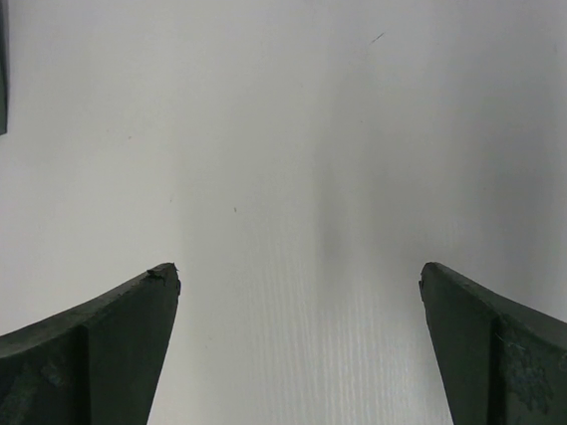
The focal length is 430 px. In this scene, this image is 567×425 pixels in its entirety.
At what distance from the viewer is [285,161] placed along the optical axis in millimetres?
326

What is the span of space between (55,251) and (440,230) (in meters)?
0.358

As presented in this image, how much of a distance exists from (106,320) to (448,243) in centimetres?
22.8

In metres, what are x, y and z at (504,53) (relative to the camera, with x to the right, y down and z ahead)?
(0.140, -0.101, 0.266)

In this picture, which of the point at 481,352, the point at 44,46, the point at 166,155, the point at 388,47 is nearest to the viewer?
the point at 481,352

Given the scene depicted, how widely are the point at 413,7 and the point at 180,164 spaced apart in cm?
21.6

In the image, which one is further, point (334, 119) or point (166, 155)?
point (166, 155)

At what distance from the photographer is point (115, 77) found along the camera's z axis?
1.338 feet

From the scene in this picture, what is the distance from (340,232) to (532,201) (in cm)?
12.3

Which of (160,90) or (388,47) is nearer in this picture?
(388,47)

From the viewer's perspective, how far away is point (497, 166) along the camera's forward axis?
263 millimetres

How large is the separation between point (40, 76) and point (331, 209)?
348 mm

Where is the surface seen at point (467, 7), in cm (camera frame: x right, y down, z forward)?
(12.1, -13.4, 27.8)

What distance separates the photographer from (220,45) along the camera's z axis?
0.359 m

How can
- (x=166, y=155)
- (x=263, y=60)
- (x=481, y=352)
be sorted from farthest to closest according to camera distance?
(x=166, y=155) > (x=263, y=60) > (x=481, y=352)

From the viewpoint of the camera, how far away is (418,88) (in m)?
0.288

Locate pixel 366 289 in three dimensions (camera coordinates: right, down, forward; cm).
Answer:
(5.7, 5.3, 29.2)

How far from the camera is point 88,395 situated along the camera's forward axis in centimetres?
8.9

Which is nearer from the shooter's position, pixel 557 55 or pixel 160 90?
pixel 557 55

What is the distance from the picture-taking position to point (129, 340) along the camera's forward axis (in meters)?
0.109

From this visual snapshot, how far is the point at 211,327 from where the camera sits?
343 millimetres

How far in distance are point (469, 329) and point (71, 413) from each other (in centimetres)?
9.0

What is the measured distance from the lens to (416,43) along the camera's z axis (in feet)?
0.953
